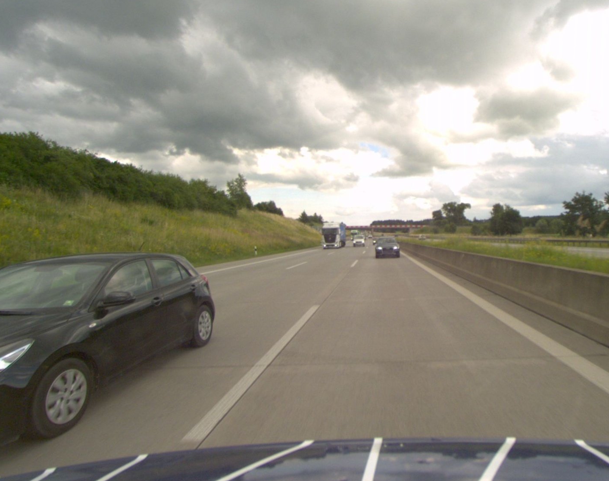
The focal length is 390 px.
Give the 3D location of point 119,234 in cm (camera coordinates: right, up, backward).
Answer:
(-1326, 43, -3272)

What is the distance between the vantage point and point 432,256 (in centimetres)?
2180

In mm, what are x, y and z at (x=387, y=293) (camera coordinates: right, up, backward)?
(2518, -1553, -11223)

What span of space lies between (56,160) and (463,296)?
3905cm

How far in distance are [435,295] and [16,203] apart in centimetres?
2859

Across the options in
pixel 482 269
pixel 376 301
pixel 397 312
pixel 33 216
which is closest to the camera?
pixel 397 312

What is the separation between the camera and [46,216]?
92.3 ft

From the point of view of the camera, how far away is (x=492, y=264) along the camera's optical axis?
995 cm

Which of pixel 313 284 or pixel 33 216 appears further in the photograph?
pixel 33 216

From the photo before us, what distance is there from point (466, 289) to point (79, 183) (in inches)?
1353

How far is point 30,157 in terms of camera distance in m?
36.6

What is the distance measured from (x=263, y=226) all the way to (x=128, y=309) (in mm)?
77648

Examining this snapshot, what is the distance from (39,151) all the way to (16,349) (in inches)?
1505

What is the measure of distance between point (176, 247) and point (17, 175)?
1149 cm

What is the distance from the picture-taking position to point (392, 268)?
19601 millimetres

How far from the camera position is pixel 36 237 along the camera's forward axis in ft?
81.4

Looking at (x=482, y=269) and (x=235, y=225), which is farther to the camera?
(x=235, y=225)

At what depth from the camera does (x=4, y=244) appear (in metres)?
22.2

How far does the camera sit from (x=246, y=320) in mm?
8599

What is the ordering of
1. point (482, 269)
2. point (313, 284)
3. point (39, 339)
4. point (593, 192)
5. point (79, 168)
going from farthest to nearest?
1. point (593, 192)
2. point (79, 168)
3. point (313, 284)
4. point (482, 269)
5. point (39, 339)

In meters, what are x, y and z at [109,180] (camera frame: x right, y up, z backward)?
(-18.27, 5.82, -42.99)

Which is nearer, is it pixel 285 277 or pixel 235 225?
pixel 285 277

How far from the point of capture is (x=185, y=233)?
42.3 metres
